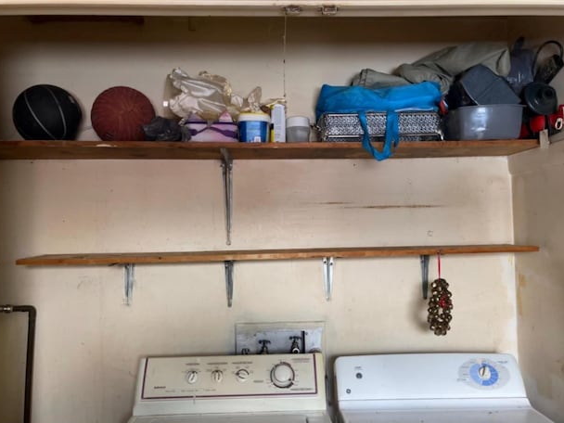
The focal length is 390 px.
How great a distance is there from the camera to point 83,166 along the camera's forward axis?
160cm

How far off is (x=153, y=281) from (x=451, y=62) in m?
1.45

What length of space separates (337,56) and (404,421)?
4.66 feet

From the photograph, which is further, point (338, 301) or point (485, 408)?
point (338, 301)

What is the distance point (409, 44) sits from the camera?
1.69m

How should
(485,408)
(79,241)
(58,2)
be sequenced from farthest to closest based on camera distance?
(79,241) > (485,408) > (58,2)

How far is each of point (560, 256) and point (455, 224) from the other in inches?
15.8

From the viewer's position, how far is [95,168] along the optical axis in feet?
5.27

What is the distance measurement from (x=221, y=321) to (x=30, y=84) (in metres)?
1.25

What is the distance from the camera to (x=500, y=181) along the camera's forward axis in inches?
65.7

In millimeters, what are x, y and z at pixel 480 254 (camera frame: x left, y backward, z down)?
(-846, -1665, 184)

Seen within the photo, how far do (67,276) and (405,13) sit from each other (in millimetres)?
1526

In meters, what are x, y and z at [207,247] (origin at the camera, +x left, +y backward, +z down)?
(0.31, -1.62, 0.15)

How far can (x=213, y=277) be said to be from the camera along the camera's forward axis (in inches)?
63.9

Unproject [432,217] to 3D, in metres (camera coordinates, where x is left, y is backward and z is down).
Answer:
(-0.64, -1.66, 0.03)

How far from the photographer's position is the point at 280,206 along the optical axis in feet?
5.39

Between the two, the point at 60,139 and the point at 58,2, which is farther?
the point at 60,139

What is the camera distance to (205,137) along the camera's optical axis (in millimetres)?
1415

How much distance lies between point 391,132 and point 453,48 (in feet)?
1.51

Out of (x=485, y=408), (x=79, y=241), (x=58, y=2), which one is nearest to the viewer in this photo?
(x=58, y=2)

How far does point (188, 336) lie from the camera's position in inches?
63.2

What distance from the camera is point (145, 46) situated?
1647mm

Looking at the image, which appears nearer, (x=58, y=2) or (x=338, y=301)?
(x=58, y=2)
